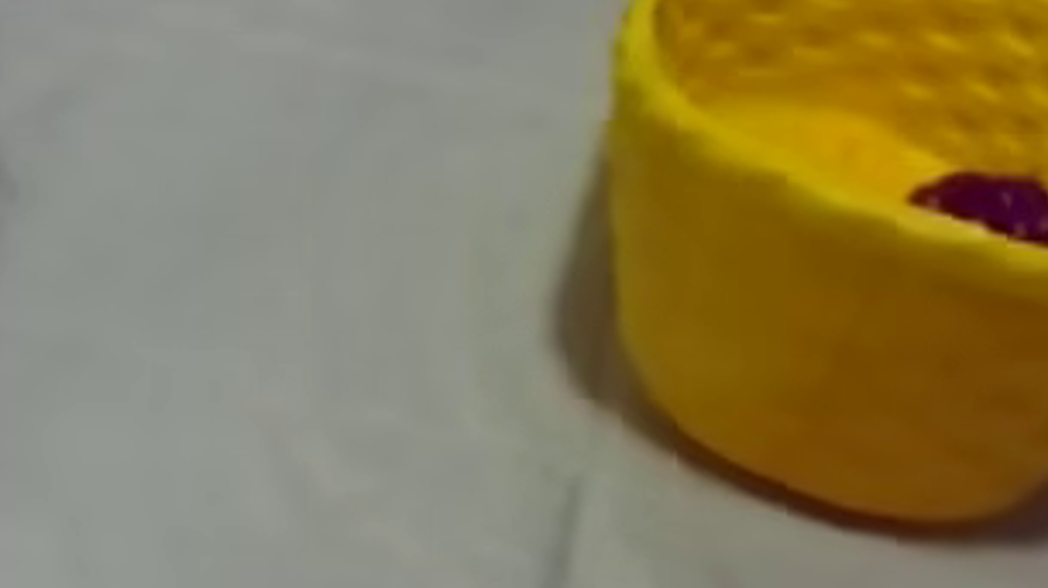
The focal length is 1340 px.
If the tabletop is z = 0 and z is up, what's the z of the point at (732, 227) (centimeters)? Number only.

8.7

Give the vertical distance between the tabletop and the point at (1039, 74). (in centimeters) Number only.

5.2

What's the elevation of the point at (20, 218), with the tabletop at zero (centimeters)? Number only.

0.0

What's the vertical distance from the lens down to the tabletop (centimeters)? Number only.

26.5

